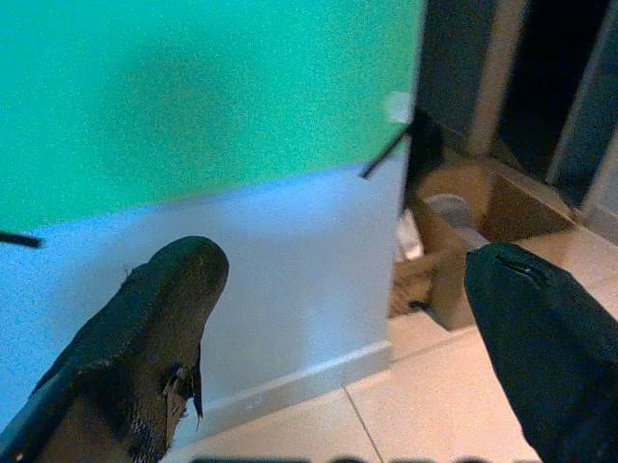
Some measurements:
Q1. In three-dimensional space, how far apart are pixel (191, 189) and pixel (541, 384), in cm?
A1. They're about 49 cm apart.

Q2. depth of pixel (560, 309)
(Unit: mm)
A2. It's 69 mm away.

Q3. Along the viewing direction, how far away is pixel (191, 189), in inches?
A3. That's 20 in.

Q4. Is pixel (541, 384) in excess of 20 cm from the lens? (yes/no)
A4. no

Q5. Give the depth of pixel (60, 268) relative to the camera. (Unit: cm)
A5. 51 cm.

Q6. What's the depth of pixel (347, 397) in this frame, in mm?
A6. About 848 mm.

